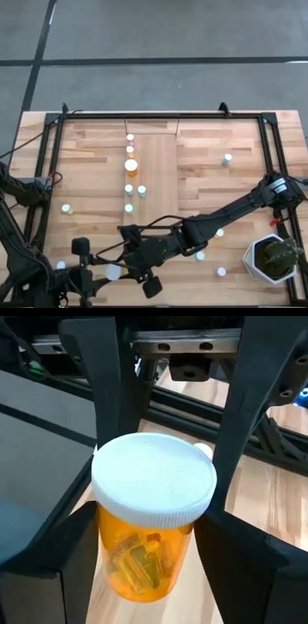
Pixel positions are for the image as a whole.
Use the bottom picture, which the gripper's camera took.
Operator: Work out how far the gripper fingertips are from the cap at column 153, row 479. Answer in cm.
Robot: Something like 2.7 cm.
